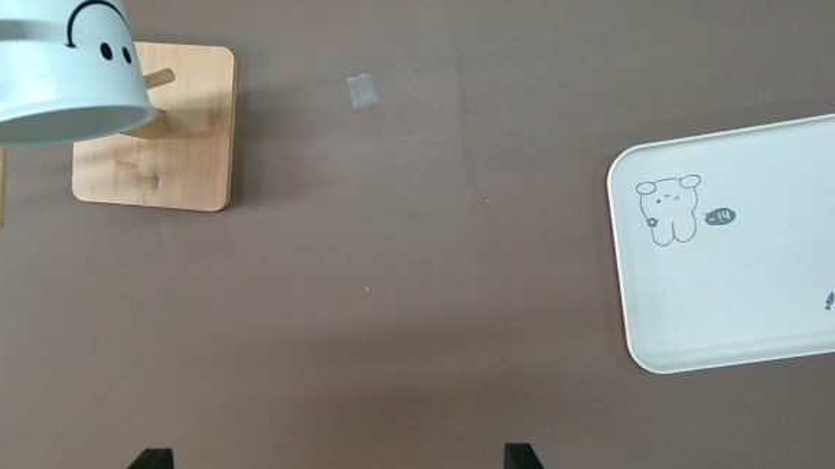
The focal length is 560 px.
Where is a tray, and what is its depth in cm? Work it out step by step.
Location: (724, 215)
Edges: (718, 133), (747, 361)
Size in the image = √((747 − 718)² + (361 − 133)²) = 230 px
Physical size ≈ 21.9 cm
Distance from the camera = focal length × physical size / size in the image = 560 × 21.9 / 230 = 53.3 cm
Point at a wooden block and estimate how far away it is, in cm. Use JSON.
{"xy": [179, 169], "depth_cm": 55.5}
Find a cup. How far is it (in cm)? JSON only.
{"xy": [45, 59], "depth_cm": 27.0}
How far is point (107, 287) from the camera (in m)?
0.576
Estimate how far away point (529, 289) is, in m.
0.544
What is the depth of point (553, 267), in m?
0.541
